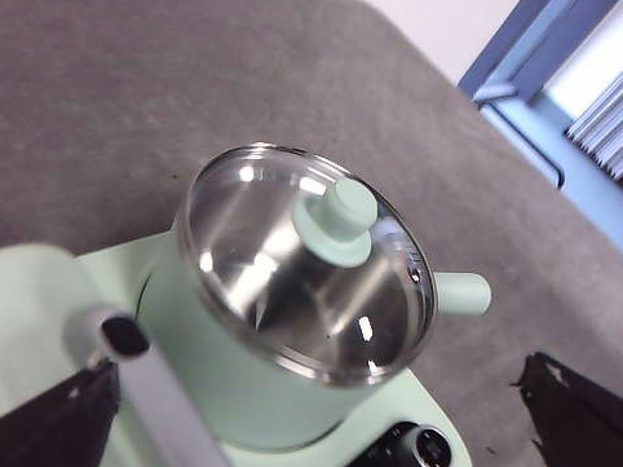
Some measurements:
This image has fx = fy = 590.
the lid at pixel column 308, row 265 longest visible dimension (centimetres)	14.9
